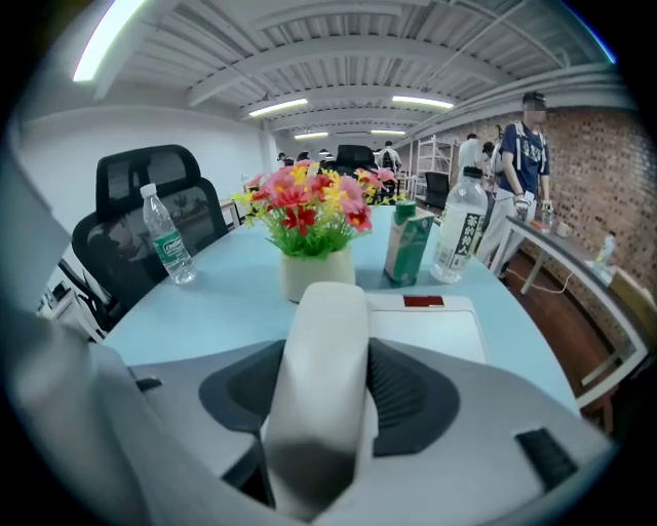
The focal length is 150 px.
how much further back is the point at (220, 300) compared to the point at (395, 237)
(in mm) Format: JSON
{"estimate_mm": 32}
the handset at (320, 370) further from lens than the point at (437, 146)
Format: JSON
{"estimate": false}
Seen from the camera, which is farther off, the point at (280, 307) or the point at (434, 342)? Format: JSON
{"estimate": "point at (280, 307)"}
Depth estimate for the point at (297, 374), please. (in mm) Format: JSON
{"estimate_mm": 85}
